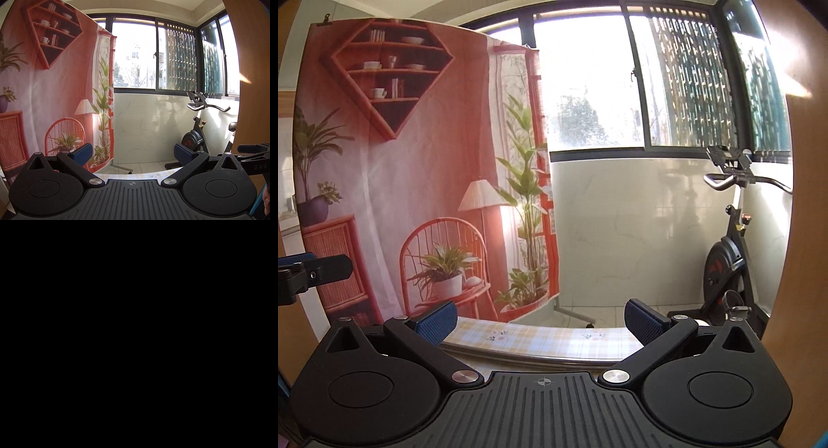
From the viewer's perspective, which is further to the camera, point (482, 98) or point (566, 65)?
point (566, 65)

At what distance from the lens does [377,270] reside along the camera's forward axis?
2.598 ft

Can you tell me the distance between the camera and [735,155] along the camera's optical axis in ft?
3.29

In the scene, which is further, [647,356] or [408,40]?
[408,40]

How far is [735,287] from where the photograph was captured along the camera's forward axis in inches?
37.94

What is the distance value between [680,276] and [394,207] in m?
1.67

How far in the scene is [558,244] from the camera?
64.83 inches

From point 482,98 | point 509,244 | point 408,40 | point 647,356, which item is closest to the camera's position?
point 647,356

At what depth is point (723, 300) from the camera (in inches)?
30.98

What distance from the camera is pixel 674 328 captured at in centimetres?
7.9

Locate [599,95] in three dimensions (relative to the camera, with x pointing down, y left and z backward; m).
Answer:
(-0.955, -0.389, -1.469)

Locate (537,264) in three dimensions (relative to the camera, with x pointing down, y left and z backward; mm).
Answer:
(126, 17, -1411)

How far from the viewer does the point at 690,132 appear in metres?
1.45

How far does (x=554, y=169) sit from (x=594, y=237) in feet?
1.60

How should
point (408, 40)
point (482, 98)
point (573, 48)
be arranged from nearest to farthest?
point (408, 40)
point (482, 98)
point (573, 48)

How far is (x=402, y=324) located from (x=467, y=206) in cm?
102.1

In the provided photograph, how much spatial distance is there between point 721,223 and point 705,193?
0.23 meters

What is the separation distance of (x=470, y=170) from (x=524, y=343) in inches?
28.96

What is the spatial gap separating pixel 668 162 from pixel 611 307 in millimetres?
1021

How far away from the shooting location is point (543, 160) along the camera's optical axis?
1.36m

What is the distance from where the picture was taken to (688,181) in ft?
4.56

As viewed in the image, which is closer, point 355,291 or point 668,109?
point 355,291

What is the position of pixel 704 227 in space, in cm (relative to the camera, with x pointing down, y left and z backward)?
(-8.4, -106.6, -142.3)
